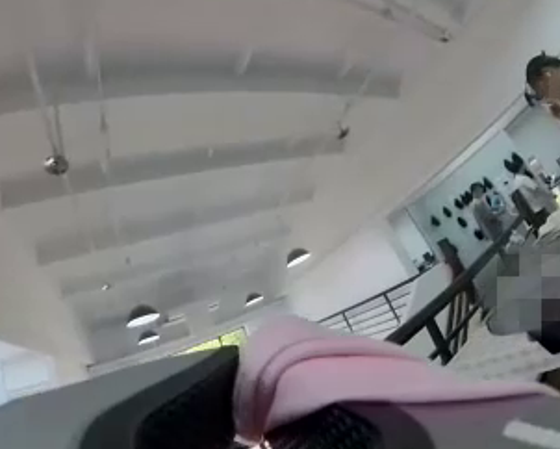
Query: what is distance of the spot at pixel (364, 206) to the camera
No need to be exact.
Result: about 607 centimeters
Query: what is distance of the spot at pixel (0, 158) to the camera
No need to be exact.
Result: about 210 centimeters
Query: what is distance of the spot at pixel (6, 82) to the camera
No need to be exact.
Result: about 155 centimeters
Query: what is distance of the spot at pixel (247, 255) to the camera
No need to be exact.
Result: about 745 centimeters
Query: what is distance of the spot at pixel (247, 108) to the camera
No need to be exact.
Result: about 350 centimeters
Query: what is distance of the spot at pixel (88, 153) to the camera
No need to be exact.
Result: about 278 centimeters
